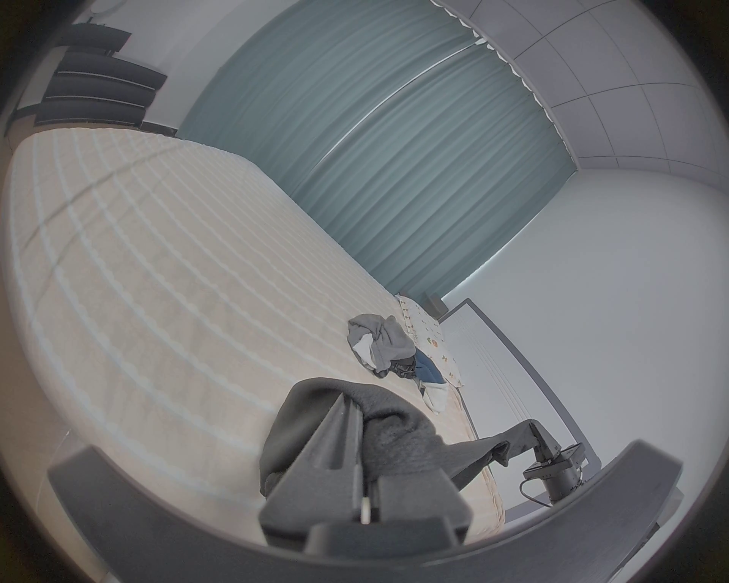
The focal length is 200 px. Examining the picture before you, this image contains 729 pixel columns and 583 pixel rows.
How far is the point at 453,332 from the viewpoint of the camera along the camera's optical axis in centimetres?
143.0

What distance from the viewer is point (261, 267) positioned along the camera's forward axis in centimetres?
51.9

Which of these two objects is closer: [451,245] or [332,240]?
[332,240]

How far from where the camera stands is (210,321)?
29.7 cm

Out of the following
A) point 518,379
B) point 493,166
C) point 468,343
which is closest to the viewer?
point 518,379

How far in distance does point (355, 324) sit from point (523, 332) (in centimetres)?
105.6

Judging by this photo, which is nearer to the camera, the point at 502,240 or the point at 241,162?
the point at 241,162

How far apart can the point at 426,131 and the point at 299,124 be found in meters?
1.07

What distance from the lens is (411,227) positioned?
166.1 cm

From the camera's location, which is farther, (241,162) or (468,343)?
(468,343)

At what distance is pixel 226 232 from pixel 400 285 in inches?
62.87

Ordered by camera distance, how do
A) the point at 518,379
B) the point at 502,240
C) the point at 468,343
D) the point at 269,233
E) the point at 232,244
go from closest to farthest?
1. the point at 232,244
2. the point at 269,233
3. the point at 518,379
4. the point at 468,343
5. the point at 502,240

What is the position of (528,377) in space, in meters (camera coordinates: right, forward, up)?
(0.844, 0.776, -0.447)

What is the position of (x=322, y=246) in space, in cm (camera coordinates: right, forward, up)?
(-23.7, 109.4, 25.7)

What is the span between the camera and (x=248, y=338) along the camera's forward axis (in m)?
0.34

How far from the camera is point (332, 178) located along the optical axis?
1.50 meters

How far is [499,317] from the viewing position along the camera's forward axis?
3.970ft

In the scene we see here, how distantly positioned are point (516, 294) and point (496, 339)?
410 millimetres

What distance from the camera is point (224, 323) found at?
0.32 meters

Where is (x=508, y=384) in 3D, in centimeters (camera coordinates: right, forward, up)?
(76.7, 83.8, -49.7)

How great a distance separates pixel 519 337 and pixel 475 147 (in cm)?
157.9

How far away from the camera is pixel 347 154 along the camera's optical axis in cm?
142.0

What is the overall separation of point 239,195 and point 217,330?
2.183 ft
